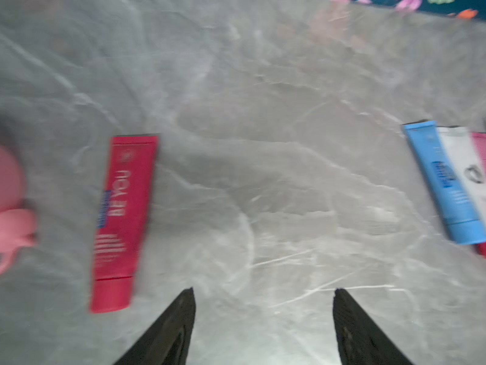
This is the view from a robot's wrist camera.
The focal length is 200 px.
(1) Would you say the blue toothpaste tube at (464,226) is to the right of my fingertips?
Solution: Yes.
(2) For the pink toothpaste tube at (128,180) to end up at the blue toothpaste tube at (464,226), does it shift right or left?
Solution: Right.
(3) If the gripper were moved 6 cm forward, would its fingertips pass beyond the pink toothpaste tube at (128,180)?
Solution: No.
